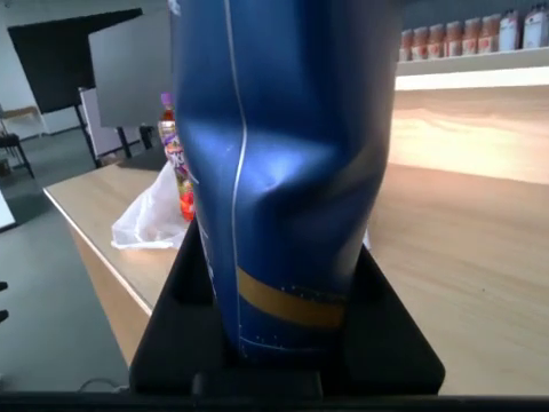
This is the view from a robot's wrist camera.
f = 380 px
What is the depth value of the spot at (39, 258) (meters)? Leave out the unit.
2.619
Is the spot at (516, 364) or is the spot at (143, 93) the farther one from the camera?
spot at (143, 93)
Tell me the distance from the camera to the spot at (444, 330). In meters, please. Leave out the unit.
0.351
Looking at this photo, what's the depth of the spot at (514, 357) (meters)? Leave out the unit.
0.316
